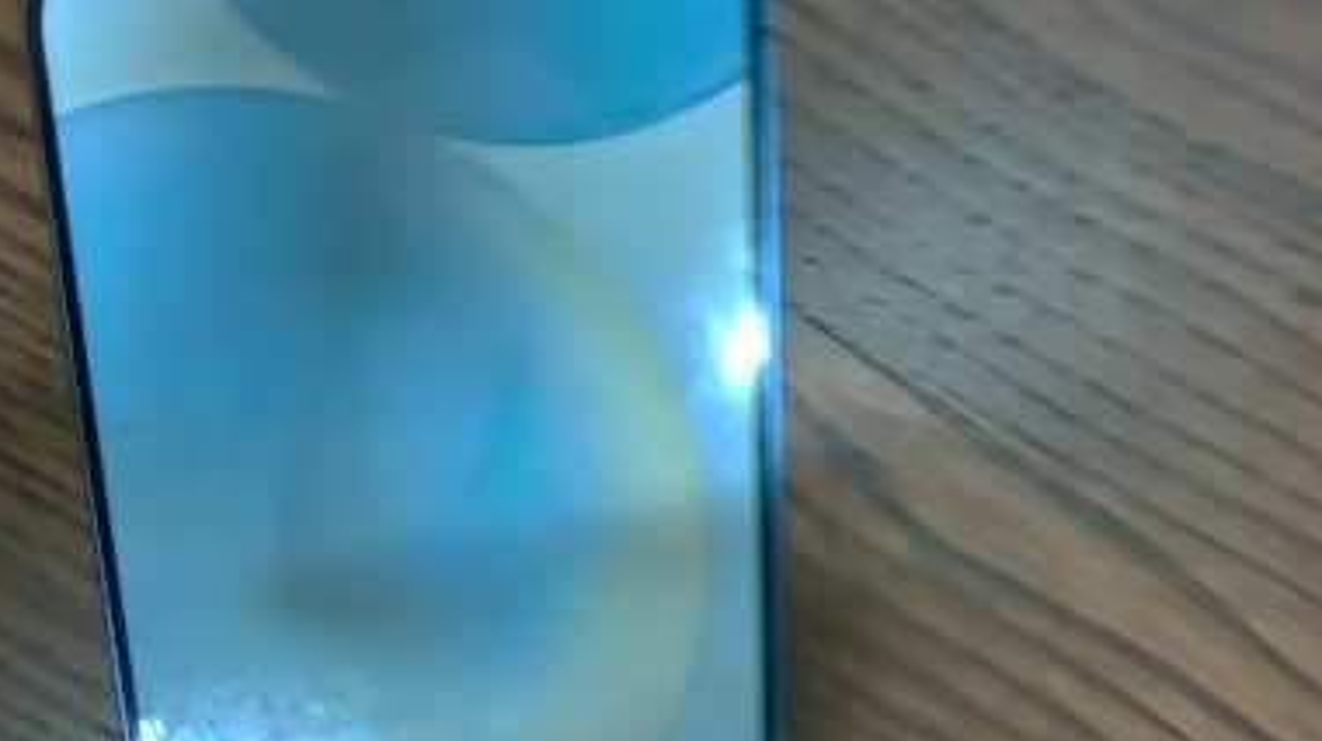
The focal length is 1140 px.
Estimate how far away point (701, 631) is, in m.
0.128
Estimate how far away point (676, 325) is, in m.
0.120
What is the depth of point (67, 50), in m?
0.112
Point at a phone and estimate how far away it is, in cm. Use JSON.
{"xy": [408, 130], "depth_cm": 11.5}
